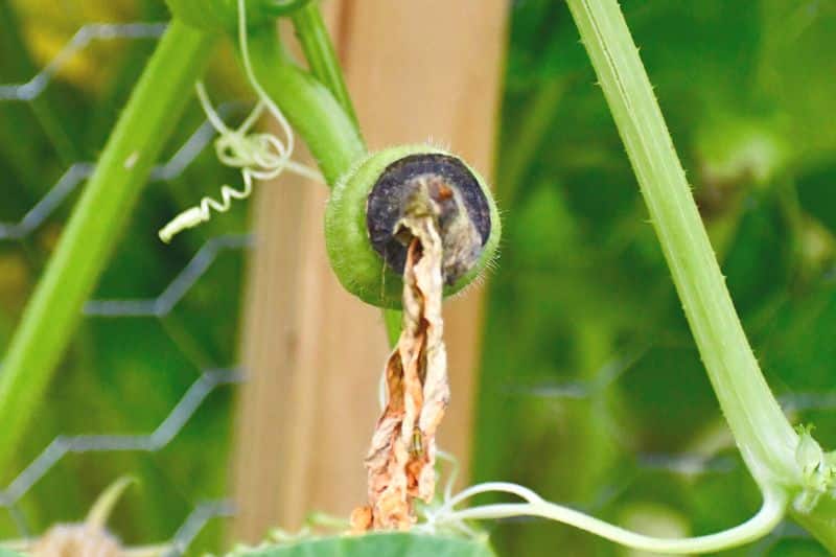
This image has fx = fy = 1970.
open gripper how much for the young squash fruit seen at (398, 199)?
Around 2.7 cm, I'd say.

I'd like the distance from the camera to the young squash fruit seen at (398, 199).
The young squash fruit seen at (398, 199) sits about 30.5 cm away.

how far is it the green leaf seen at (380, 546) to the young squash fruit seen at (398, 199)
That's roughly 5.5 cm.

